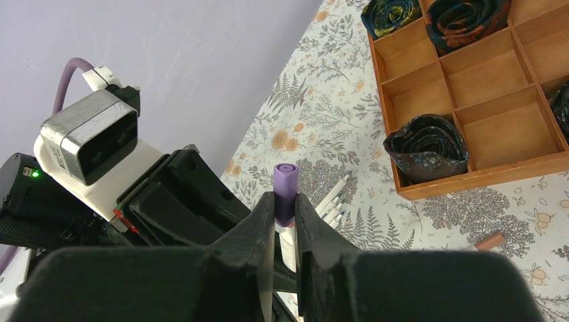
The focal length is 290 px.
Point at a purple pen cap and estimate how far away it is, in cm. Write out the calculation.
Pixel: (285, 182)
Endpoints: (283, 226), (286, 164)
Apparent size = √((286 − 283)² + (226 − 164)²) = 62 px
True size ≈ 3.1 cm
Distance from the camera = focal length × true size ÷ apparent size = 290 × 3.1 ÷ 62 = 14.5 cm
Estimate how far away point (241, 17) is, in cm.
63.2
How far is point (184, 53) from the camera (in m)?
0.600
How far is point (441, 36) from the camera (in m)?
0.378
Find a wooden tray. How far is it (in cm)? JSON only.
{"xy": [486, 85], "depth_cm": 38.6}
